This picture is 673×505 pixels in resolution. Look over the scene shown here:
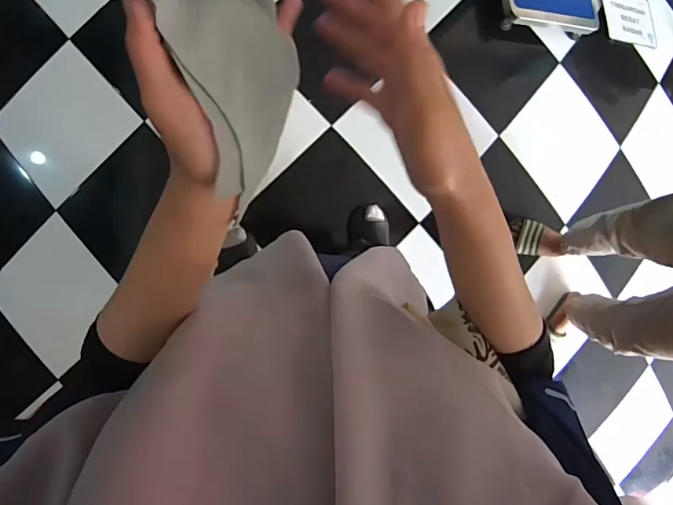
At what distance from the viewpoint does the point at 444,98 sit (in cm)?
23.1

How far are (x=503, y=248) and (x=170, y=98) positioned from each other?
0.222 metres

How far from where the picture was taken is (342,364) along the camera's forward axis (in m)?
0.261

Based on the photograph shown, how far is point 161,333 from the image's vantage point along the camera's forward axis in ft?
1.046

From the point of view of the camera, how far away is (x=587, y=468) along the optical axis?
0.879 ft

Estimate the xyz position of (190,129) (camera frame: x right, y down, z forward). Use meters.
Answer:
(-0.065, -0.056, 0.208)

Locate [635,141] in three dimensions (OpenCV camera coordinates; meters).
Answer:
(1.159, -0.362, 1.551)

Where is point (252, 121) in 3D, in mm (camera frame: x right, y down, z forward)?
(-43, -69, 244)

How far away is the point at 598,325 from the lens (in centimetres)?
116.1

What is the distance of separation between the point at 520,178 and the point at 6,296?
65.87 inches

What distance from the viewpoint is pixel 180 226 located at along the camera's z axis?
24.9 centimetres

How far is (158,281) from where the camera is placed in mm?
282

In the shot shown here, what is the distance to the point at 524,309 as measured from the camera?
33.8 cm

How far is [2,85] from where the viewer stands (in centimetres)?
122.2
